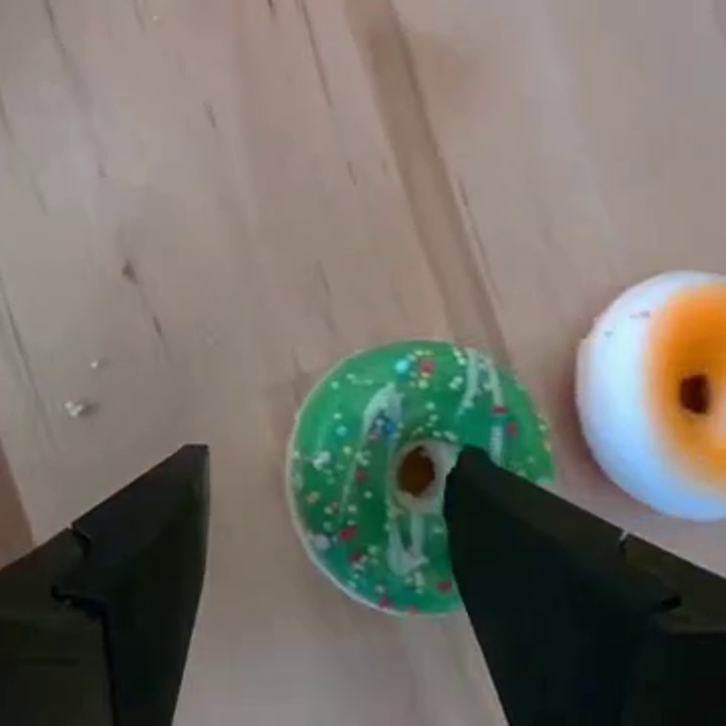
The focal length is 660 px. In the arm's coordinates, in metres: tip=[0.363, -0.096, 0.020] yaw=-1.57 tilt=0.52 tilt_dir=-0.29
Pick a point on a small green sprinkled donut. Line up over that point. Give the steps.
Small green sprinkled donut: at (406, 474)
Going straight down, the gripper lands at: (339, 482)
Gap right in the picture ~ 0.009 m
Gap up in the picture ~ 0.001 m
Picture right, in the arm's axes = (cos(yaw), sin(yaw)) = (cos(-1.57), sin(-1.57)) = (0.001, -1.000)
Picture up, in the arm's axes = (-sin(yaw), cos(yaw)) = (1.000, 0.001)
Move = gap right * picture right + gap up * picture up = 0.009 * (0.001, -1.000) + 0.001 * (1.000, 0.001) = (0.001, -0.009) m
Target = tip + move = (0.363, -0.096) + (0.001, -0.009) = (0.364, -0.105) m
Length of the move = sqrt(0.001**2 + (-0.009)**2) = 0.009 m
Lined up before moving (within 0.02 m)? 0.009 < 0.02, so yes
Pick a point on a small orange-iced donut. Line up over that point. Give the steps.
Small orange-iced donut: at (696, 394)
Going straight down, the gripper lands at: (339, 482)
Gap right in the picture ~ 0.063 m
Gap up in the picture ~ 0.015 m
Picture right, in the arm's axes = (cos(yaw), sin(yaw)) = (cos(-1.57), sin(-1.57)) = (0.001, -1.000)
Picture up, in the arm's axes = (-sin(yaw), cos(yaw)) = (1.000, 0.001)
Move = gap right * picture right + gap up * picture up = 0.063 * (0.001, -1.000) + 0.015 * (1.000, 0.001) = (0.015, -0.063) m
Target = tip + move = (0.363, -0.096) + (0.015, -0.063) = (0.378, -0.159) m
Length of the move = sqrt(0.015**2 + (-0.063)**2) = 0.065 m
Lined up before moving (within 0.02 m)? 0.065 >= 0.02, so no
